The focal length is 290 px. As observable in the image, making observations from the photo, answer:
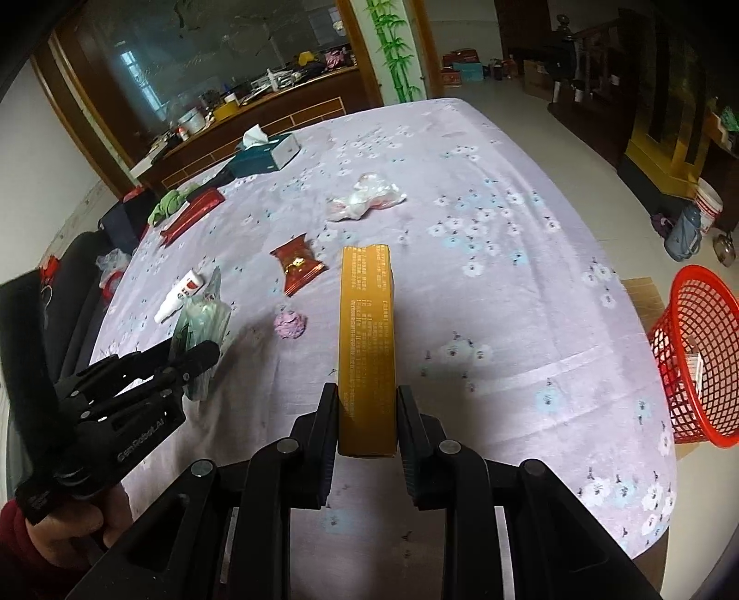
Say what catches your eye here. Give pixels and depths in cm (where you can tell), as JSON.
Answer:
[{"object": "red basket", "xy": [693, 350]}, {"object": "tall yellow box", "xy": [366, 323], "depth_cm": 12.7}]

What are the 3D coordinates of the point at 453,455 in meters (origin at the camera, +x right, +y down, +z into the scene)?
(0.026, 0.041, 0.074)

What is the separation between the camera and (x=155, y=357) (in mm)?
168

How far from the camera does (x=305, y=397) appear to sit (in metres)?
0.240

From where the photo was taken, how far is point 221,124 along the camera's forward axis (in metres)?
0.850

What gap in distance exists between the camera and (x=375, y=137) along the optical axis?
1.589ft

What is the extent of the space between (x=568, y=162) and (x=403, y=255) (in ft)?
6.913

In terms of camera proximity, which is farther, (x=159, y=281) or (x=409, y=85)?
(x=409, y=85)

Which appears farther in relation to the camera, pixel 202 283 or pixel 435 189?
pixel 202 283

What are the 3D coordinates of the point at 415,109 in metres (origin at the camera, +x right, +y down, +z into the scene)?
(0.123, -0.498, 0.534)

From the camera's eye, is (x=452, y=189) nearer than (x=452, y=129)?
Yes

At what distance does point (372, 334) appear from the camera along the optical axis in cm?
12.5

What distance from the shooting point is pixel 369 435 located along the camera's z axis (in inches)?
4.20

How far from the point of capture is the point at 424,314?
0.825 feet

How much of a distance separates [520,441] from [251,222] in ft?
1.535

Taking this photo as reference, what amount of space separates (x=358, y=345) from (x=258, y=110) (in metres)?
1.167

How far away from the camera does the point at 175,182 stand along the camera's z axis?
42.18 inches

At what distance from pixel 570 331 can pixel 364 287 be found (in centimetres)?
19.0
